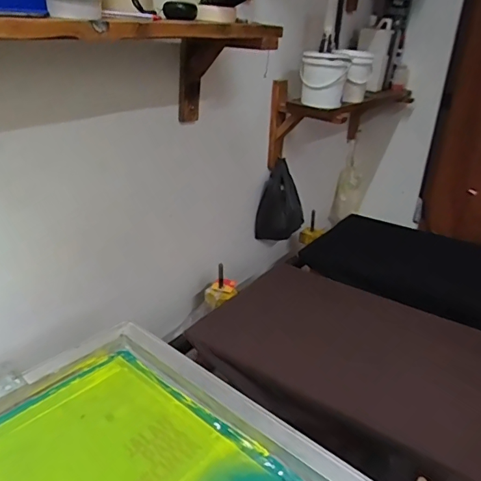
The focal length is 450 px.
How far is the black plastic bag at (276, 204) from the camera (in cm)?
136.1
